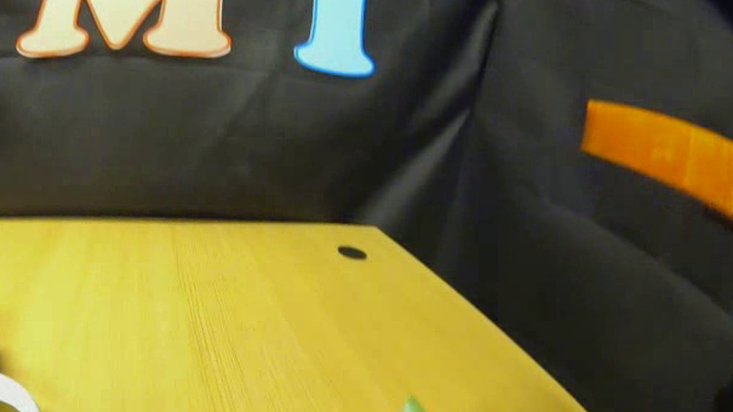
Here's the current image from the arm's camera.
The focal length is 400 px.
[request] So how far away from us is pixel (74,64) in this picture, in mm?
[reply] about 438mm
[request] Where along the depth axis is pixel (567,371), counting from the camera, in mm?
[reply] about 678mm
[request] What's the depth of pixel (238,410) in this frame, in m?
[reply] about 0.267m
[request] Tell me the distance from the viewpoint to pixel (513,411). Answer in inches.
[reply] about 14.9in
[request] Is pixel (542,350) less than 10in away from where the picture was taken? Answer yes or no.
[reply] no
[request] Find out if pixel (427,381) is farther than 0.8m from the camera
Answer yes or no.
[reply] no
